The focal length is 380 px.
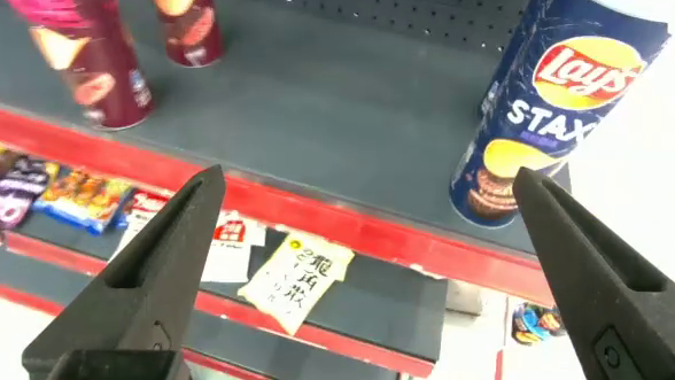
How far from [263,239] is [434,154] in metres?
0.47

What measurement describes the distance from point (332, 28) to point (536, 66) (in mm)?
350

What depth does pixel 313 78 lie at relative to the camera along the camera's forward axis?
1.461 ft

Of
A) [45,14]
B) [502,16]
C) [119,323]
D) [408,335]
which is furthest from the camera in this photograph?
[408,335]

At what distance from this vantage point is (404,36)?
1.686 feet

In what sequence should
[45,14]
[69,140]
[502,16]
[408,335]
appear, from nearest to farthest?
[45,14], [69,140], [502,16], [408,335]

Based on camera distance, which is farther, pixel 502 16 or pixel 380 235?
pixel 502 16

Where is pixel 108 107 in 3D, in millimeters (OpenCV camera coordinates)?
(-205, -74, 339)

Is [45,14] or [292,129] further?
[292,129]

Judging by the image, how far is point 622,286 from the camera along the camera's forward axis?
2.97 inches

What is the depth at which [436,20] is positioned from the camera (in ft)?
1.61

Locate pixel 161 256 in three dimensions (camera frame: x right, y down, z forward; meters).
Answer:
(-0.039, 0.015, 0.083)

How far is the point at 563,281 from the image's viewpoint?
0.10 m

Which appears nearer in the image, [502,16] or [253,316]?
[502,16]

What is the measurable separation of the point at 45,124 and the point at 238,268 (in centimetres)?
42.1

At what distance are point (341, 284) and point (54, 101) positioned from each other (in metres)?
0.54

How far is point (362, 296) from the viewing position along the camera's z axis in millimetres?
729

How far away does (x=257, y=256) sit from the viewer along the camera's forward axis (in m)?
0.75

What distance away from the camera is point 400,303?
28.64 inches

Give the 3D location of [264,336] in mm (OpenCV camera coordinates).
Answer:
(-202, 411, 1048)

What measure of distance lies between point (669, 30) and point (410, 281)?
2.077 feet

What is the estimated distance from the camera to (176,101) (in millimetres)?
400

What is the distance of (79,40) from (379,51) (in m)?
0.33
